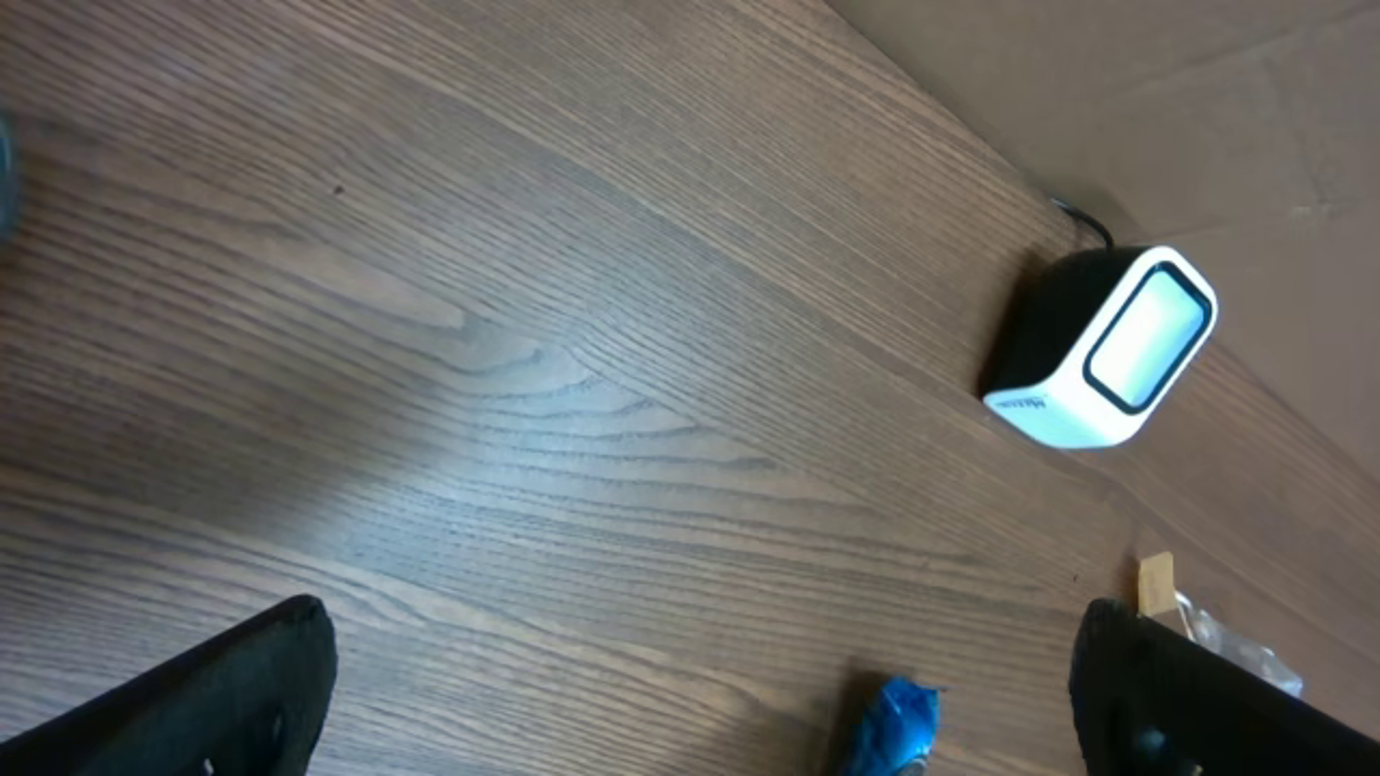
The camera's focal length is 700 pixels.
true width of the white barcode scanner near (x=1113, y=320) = 10.3 centimetres.
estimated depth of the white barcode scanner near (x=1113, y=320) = 41.2 centimetres.
